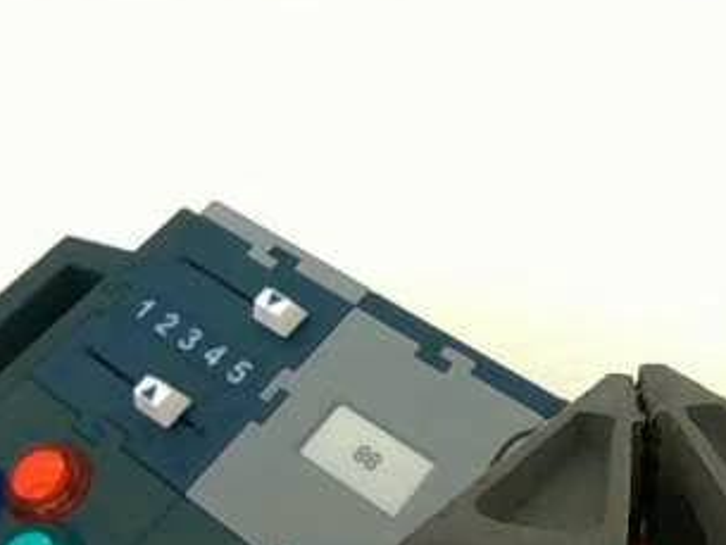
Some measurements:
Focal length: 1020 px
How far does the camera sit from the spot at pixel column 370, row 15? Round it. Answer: That's 68 cm.
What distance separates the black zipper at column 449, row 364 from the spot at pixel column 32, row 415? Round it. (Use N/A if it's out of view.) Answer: N/A
